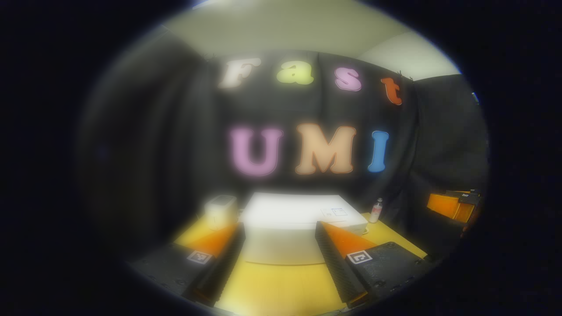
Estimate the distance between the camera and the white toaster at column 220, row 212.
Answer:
53.7 cm
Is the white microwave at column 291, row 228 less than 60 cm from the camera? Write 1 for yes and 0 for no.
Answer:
1
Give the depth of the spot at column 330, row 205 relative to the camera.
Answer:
45.7 cm
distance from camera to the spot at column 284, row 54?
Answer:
75.4 cm
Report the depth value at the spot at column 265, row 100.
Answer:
75.5 cm
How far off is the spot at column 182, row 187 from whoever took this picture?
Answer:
70.3 cm
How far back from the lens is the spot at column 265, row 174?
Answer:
76.7 cm
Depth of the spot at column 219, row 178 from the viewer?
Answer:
76.7 cm
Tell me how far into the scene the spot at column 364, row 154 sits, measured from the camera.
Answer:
73.5 cm
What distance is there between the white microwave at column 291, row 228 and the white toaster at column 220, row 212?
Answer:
36.7 cm
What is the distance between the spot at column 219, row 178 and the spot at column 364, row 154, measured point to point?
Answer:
86.8 cm
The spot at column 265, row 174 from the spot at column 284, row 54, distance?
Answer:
98.9 cm
